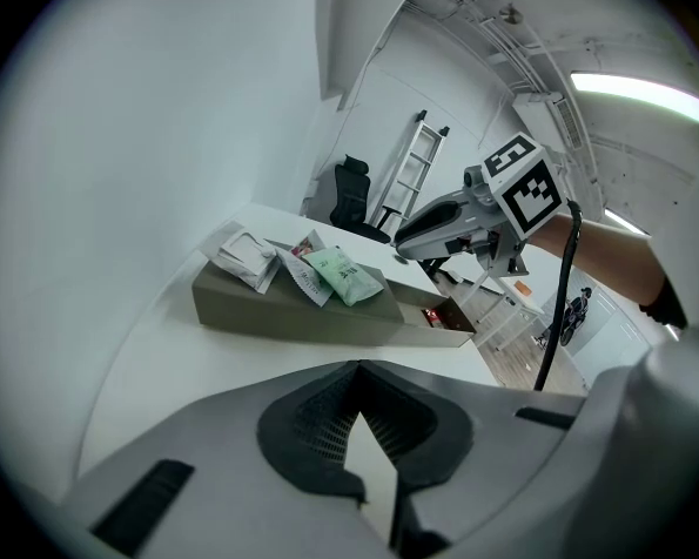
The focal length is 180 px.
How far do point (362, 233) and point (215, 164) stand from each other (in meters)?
1.571

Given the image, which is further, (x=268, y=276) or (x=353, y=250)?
(x=353, y=250)

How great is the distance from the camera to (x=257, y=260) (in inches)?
7.03

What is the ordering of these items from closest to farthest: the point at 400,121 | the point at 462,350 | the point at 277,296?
the point at 277,296, the point at 462,350, the point at 400,121

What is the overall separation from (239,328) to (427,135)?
2.614m

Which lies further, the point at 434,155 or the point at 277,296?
the point at 434,155

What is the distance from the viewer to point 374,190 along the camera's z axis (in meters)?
2.090

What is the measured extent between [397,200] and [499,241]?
2.346 metres

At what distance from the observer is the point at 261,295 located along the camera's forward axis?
6.60 inches

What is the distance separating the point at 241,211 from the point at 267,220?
2.91 inches

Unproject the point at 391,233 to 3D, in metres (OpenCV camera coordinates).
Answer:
(0.615, -0.680, 2.489)

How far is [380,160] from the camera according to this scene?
1.862 m

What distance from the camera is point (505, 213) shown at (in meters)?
0.122

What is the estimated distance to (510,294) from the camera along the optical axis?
134.1cm

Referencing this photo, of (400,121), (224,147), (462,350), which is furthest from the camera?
(400,121)

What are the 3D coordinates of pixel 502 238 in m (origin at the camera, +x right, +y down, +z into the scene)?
(0.158, -0.042, 0.145)

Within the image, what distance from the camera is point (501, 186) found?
0.108 metres

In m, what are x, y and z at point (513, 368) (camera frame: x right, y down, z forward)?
(2.180, 1.215, 1.685)

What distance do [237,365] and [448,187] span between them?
9.383 ft

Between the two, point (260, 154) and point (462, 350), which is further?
point (260, 154)

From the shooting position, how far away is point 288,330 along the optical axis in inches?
7.89

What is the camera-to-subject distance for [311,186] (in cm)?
174.1

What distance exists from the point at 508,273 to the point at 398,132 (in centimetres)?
230.1
